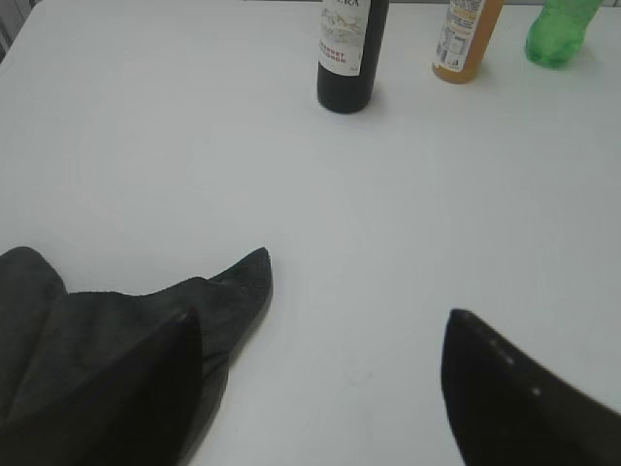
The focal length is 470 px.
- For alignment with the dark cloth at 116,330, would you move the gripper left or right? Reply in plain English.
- Hmm, left.
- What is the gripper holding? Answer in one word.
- nothing
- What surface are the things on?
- a plain white tabletop
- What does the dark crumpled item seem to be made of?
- fabric
